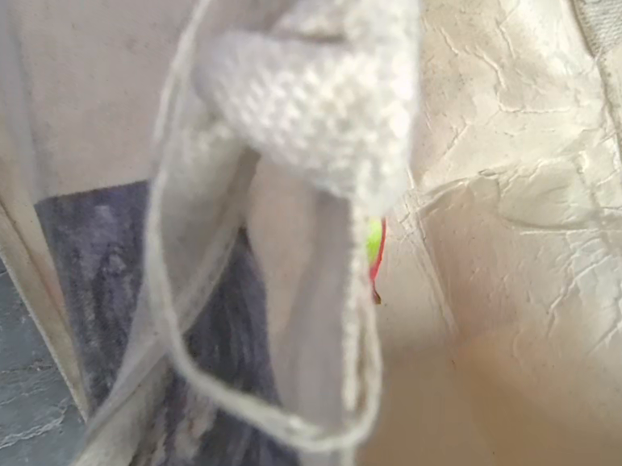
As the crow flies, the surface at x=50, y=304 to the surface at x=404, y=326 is twenty centimetres.
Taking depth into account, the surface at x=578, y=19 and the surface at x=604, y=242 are ten centimetres apart.
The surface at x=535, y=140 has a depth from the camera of twenty-eight centimetres.
